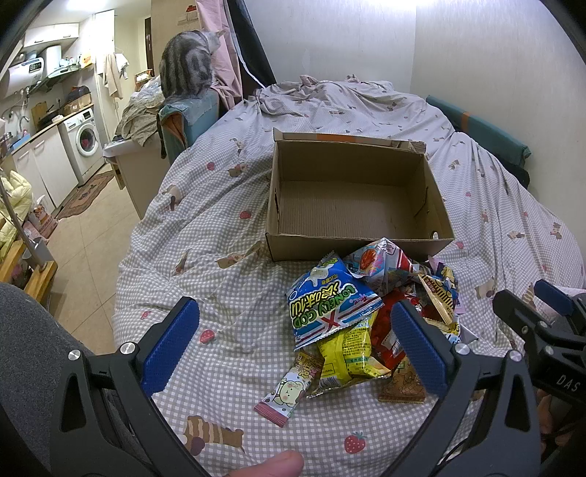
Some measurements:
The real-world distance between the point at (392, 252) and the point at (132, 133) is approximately 91.8 centimetres.
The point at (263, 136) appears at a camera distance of 77.0 centimetres.
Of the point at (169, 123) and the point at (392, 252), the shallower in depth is the point at (392, 252).
